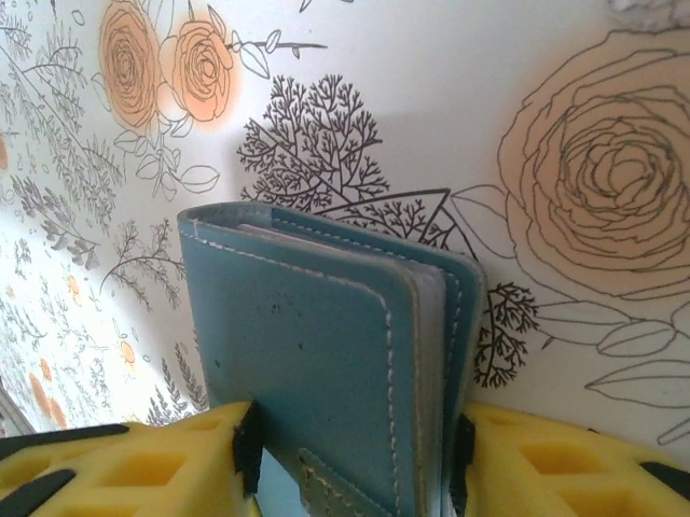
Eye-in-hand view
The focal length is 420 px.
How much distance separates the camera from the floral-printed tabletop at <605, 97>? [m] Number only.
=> 0.061
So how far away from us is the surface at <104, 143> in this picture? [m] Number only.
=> 0.163
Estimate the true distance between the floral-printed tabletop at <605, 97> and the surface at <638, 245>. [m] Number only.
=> 0.022
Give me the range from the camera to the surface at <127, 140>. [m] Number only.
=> 0.150
